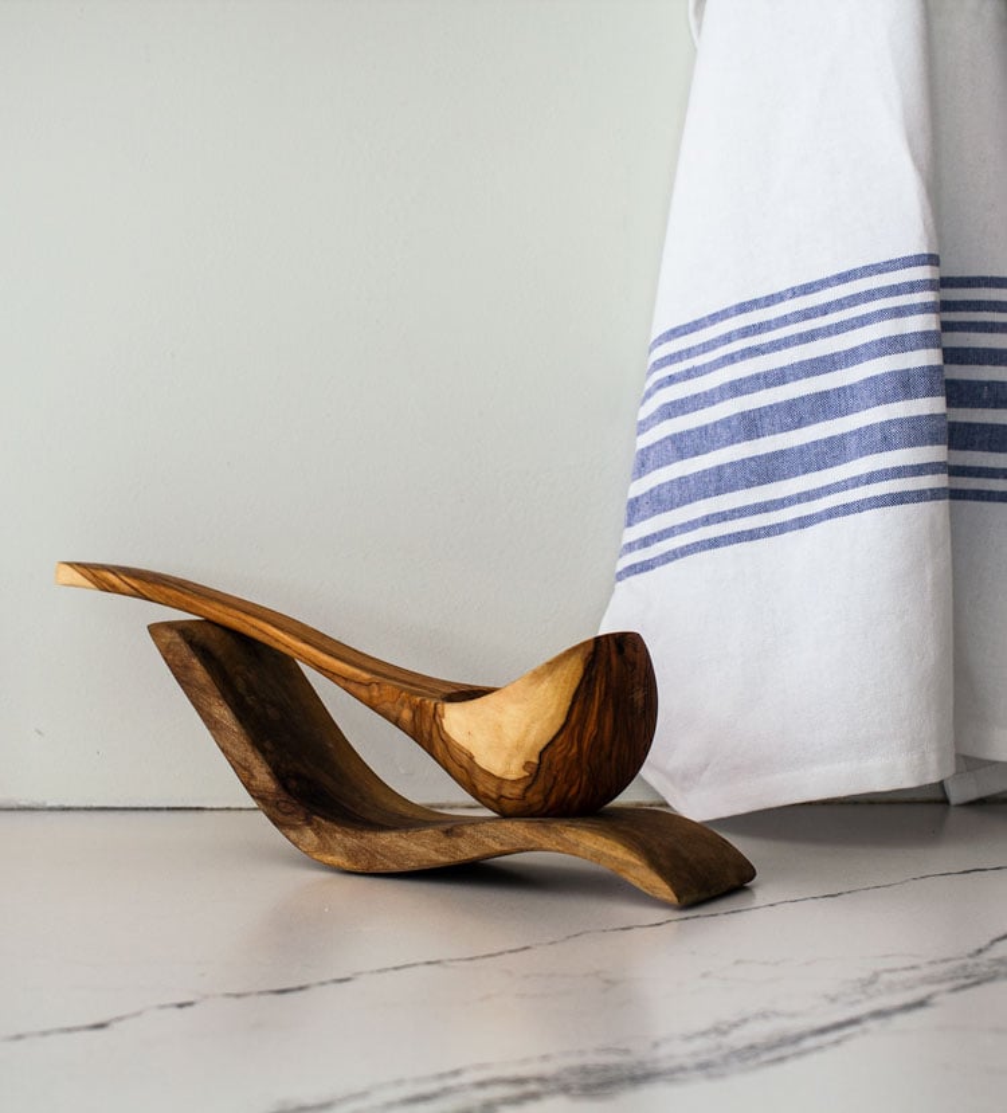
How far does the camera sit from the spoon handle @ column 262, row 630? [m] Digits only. 0.707
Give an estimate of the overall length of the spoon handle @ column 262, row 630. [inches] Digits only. 6.9
